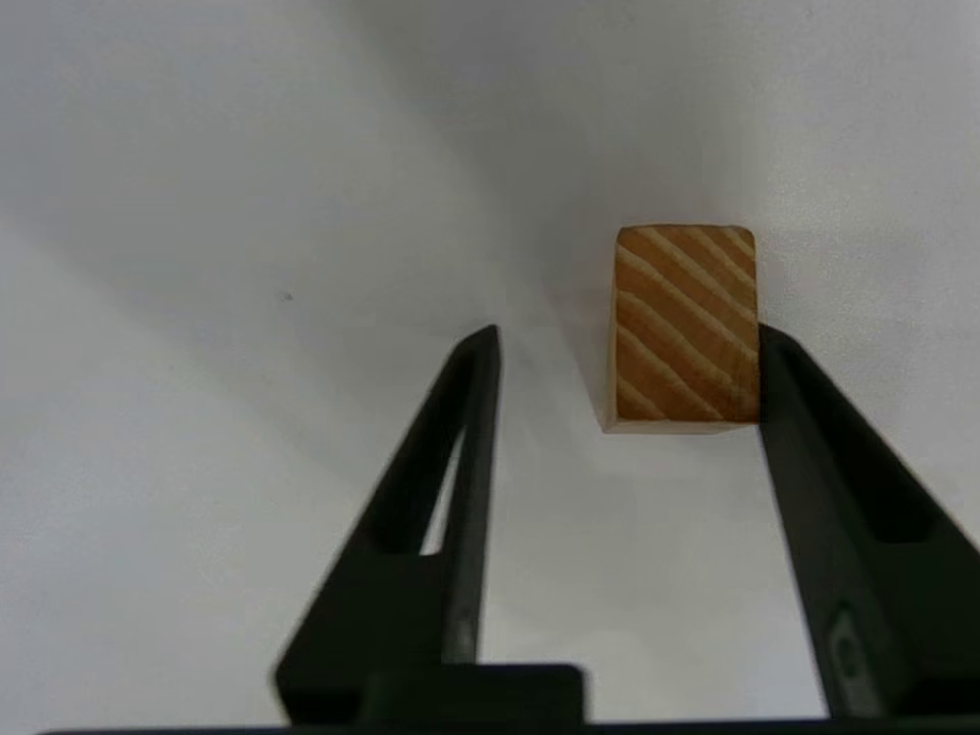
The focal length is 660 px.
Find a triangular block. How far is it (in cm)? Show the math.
Pixel: (686, 325)
Endpoints: (609, 327), (757, 330)
Size in the image = √((757 - 609)² + (330 - 327)²) = 148 px
Real size ≈ 2.6 cm
Depth = focal length × real size / size in the image = 660 × 2.6 / 148 = 11.6 cm
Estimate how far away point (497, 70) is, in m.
0.10
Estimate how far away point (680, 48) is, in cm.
10.2
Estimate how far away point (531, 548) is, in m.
0.17
